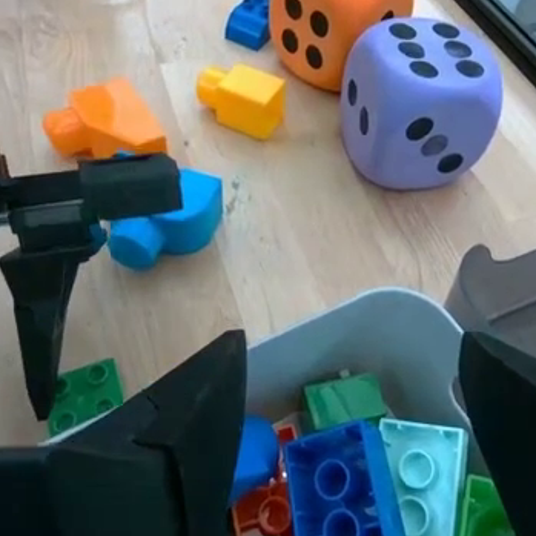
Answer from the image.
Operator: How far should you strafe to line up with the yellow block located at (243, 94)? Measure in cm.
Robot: 5.3 centimeters left to line up with the yellow block located at (243, 94).
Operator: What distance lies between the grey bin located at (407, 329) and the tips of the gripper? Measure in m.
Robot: 0.095 meters in a straight line.
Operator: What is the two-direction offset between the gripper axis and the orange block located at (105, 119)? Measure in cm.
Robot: Aligning the claw with the orange block located at (105, 119) in the end effector's frame takes 13.1 centimeters left and 3.5 centimeters up.
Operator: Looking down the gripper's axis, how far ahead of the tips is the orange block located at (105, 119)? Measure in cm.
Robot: Around 20.6 centimeters forward.
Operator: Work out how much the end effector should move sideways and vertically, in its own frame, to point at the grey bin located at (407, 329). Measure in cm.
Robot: The sideways and vertical offset from the gripper's axis to the grey bin located at (407, 329) is 2.9 centimeters right and 3.7 centimeters down.
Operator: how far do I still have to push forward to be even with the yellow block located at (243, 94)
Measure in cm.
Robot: I'd say 24.1 centimeters.
